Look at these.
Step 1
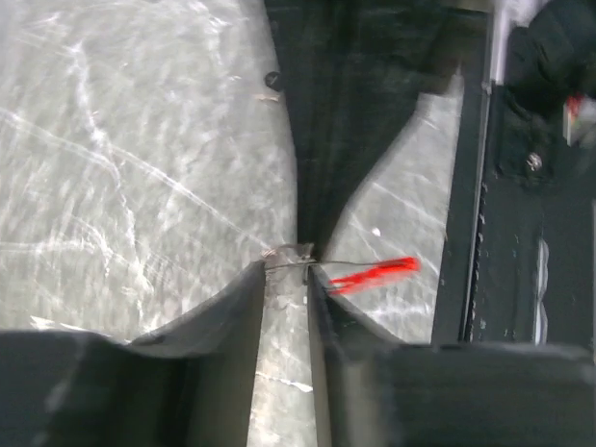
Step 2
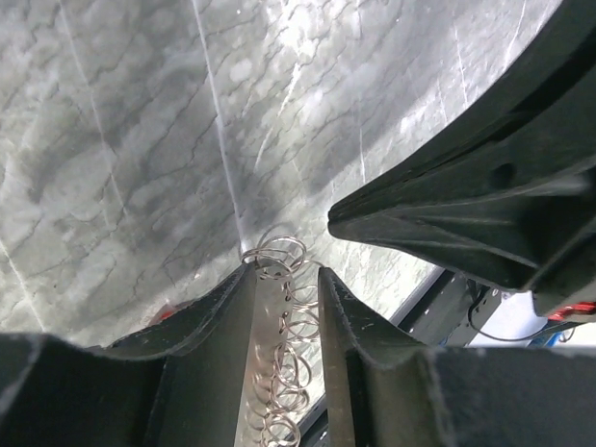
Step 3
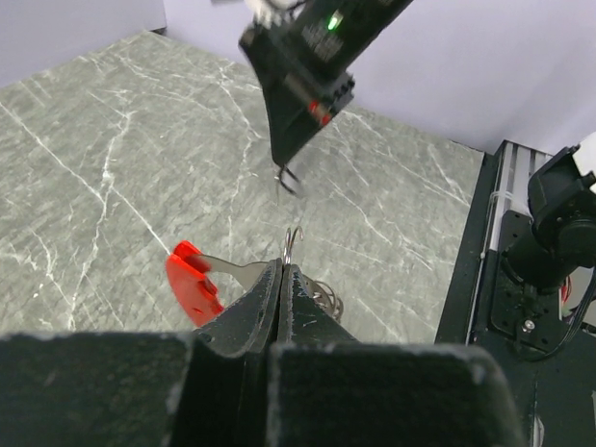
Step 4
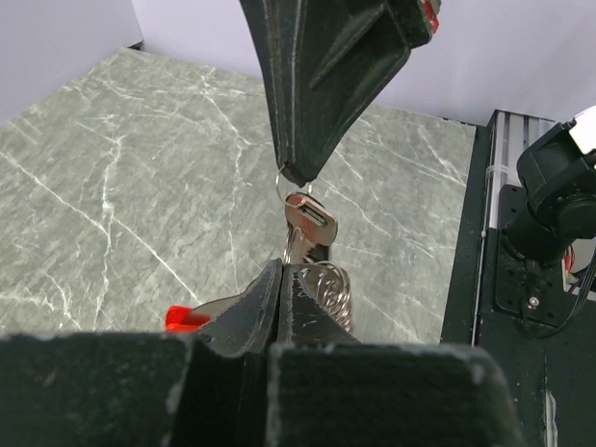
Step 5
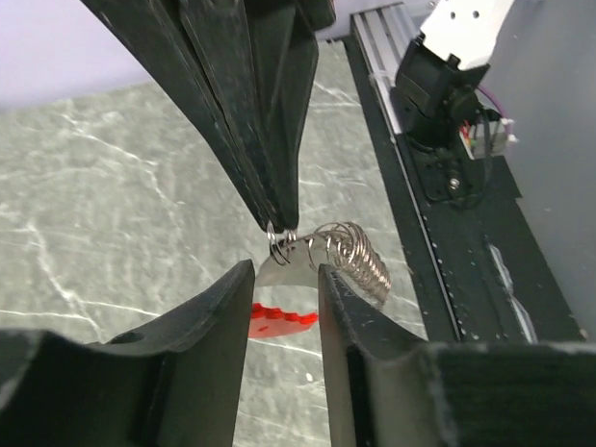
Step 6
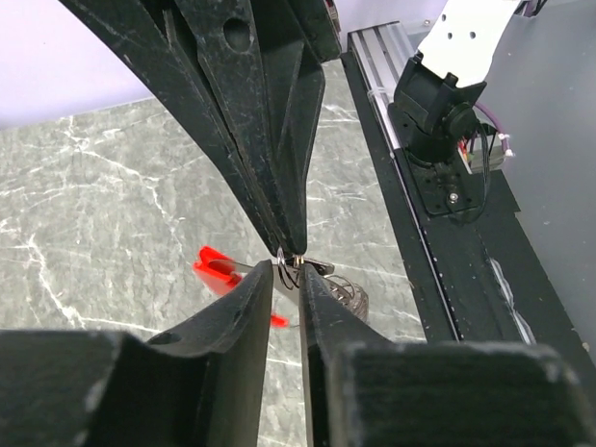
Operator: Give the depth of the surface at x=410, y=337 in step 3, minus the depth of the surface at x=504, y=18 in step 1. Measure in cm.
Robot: -9.6 centimetres
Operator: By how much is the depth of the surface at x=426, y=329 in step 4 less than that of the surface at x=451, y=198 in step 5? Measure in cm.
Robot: 8.4 centimetres
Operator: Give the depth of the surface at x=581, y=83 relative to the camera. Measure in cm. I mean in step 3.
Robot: 54.8 centimetres
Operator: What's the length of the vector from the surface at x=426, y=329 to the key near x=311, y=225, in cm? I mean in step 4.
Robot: 28.4 centimetres
